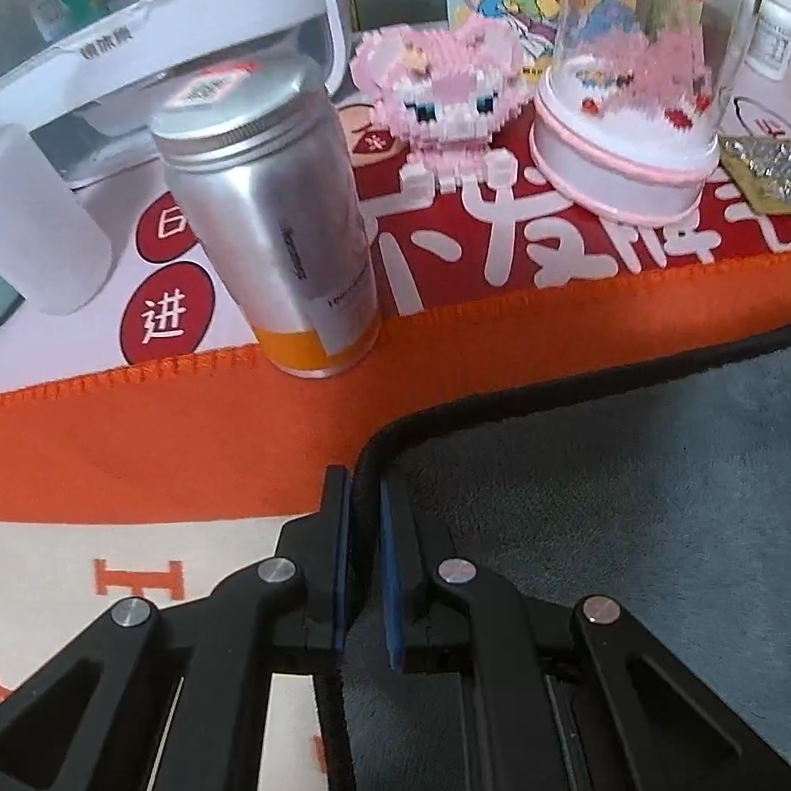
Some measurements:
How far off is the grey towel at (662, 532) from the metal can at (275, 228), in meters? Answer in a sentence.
A string stretched from the metal can at (275, 228) to the grey towel at (662, 532) would measure 0.163 meters.
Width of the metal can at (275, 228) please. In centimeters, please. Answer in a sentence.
The span of the metal can at (275, 228) from edge to edge is 4.8 centimeters.
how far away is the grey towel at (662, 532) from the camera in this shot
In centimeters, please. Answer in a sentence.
Relative to the camera, the grey towel at (662, 532) sits at a depth of 13.2 centimeters.
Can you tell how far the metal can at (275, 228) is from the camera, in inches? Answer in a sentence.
Along the camera's viewing axis, the metal can at (275, 228) is 4.8 inches out.
